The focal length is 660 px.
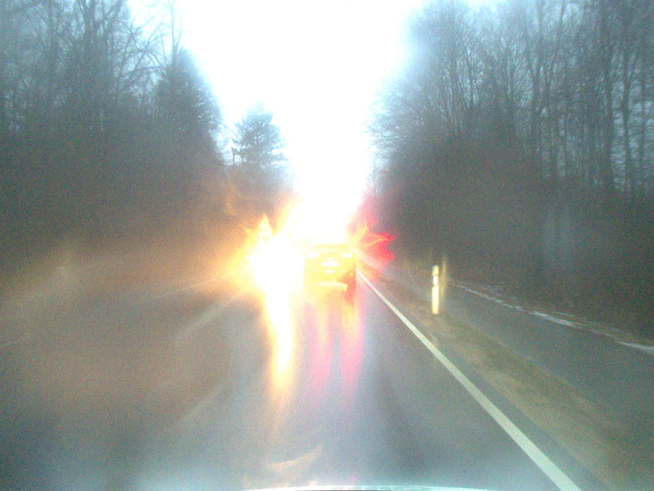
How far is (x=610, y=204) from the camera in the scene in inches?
810

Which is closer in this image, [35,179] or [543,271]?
[35,179]

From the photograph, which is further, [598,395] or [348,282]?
[348,282]

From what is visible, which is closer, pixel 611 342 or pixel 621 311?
pixel 611 342

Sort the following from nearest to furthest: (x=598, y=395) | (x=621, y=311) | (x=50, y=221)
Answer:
1. (x=598, y=395)
2. (x=621, y=311)
3. (x=50, y=221)

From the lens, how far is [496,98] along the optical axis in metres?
30.8

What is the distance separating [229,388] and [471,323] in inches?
297

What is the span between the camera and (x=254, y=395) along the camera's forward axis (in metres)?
6.80

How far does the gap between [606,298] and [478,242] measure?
896 inches

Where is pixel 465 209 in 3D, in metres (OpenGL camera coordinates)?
(11.24, 2.80, -53.29)

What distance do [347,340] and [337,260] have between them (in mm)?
2418

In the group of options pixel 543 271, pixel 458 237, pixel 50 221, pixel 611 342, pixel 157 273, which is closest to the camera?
pixel 611 342

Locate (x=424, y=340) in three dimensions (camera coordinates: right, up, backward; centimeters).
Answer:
(158, -146, -1064)

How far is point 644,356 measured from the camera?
1028 cm

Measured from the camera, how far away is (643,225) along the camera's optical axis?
62.5ft

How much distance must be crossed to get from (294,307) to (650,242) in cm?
1060

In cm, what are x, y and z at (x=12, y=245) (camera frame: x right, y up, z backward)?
(-1108, 1, -2355)

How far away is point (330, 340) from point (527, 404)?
14.3 meters

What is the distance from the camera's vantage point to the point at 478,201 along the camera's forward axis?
4546cm

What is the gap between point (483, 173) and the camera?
37.6 meters

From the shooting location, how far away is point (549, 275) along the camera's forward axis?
2725 cm

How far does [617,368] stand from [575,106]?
73.3 feet

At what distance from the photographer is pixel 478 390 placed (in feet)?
22.7
